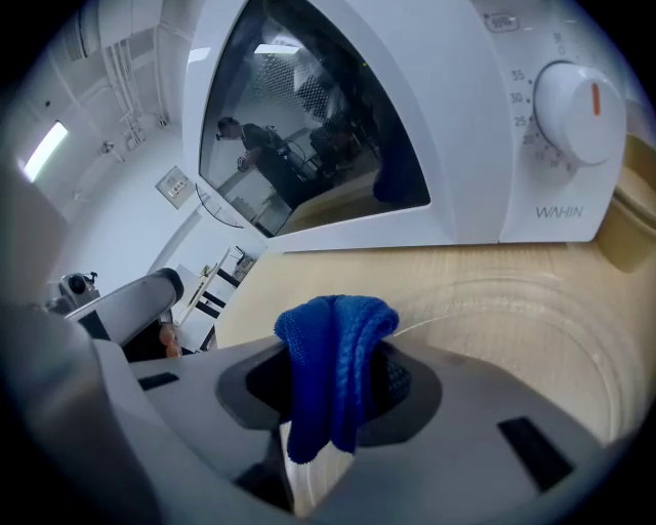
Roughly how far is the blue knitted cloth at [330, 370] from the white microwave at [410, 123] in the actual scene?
Around 5.3 in.

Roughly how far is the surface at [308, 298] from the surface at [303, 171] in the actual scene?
Around 5.6 in.

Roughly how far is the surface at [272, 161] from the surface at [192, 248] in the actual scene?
Around 110.8 in.

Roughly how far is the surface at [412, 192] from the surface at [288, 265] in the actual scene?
Around 9.5 in.

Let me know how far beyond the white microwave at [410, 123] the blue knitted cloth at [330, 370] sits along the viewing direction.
It's 0.8 in farther away.

